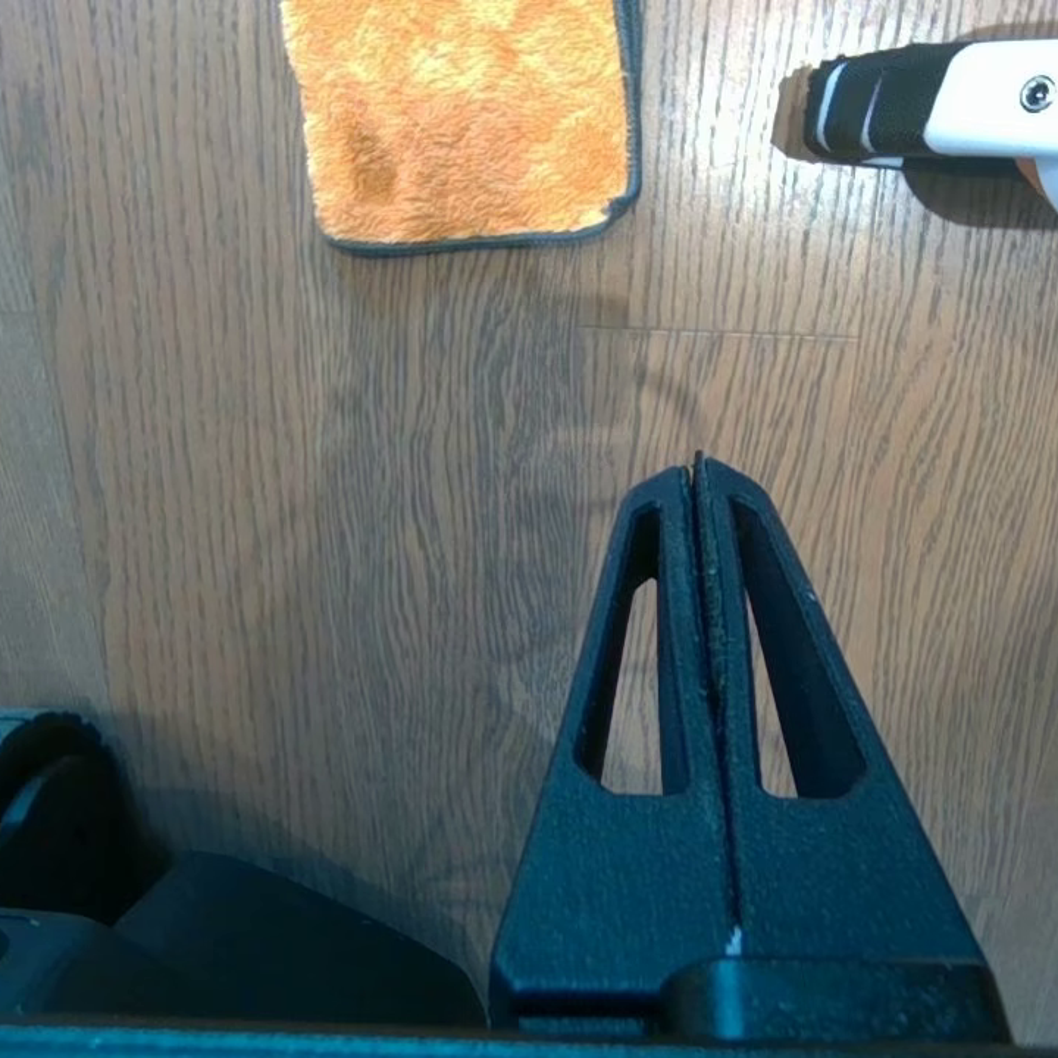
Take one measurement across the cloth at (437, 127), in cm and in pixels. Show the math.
True span ~ 14.1 cm
Opposite edges: (303, 127), (637, 127)
Span in pixels = 637 - 303 = 334 px
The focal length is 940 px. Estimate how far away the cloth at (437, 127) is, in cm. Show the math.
Depth = focal length * true span / span in pixels = 940 * 14.1 / 334 = 39.7 cm
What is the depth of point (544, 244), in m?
0.41
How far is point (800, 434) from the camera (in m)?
0.44
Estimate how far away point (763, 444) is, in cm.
44.5
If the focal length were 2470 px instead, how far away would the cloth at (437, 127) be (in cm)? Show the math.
Depth = focal length * true span / span in pixels = 2470 * 14.1 / 334 = 104.3 cm
